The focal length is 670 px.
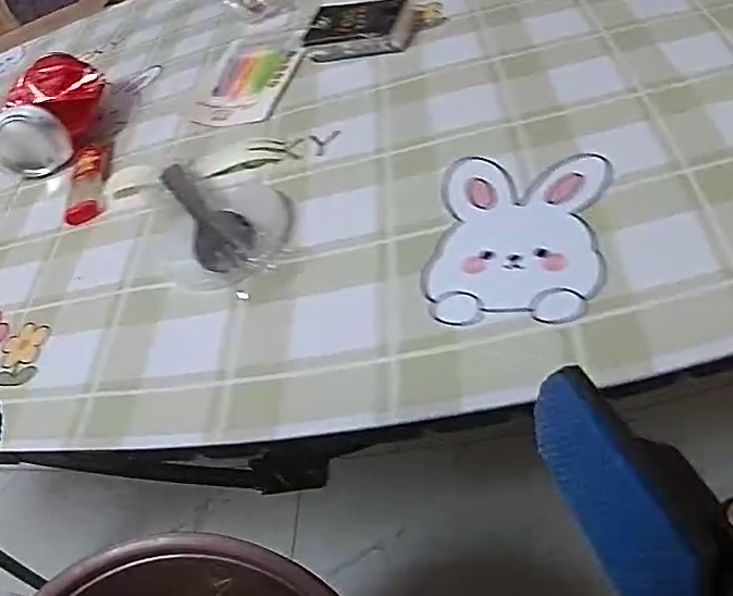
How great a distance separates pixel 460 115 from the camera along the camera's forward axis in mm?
330

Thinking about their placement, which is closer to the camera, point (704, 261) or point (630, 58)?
point (704, 261)

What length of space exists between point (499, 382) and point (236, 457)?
0.10 metres

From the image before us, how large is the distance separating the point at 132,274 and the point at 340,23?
0.21 metres

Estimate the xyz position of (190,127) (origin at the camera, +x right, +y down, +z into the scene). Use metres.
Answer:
(-0.111, -0.107, 0.406)

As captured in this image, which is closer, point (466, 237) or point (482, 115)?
point (466, 237)

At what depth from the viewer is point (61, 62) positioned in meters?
0.44

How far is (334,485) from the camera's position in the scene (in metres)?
0.78

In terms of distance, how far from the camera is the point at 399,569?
0.68 meters

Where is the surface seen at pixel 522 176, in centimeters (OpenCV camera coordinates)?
(7.0, -5.2, 28.8)

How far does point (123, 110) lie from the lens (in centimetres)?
45.9

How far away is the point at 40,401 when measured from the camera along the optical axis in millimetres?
280

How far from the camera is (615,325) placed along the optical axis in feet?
0.74

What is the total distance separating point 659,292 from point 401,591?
0.54 metres

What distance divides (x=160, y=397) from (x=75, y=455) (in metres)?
0.04

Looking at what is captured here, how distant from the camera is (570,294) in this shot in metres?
0.24

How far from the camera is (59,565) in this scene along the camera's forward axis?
2.560 ft

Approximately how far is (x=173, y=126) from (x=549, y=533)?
543mm

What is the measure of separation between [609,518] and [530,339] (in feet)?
0.48

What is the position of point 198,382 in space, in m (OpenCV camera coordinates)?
(-0.067, 0.035, 0.265)

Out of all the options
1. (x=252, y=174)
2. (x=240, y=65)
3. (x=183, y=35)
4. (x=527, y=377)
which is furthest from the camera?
(x=183, y=35)

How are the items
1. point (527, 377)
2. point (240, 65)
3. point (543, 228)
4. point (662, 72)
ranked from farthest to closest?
1. point (240, 65)
2. point (662, 72)
3. point (543, 228)
4. point (527, 377)

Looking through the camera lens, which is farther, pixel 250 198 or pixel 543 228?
pixel 250 198
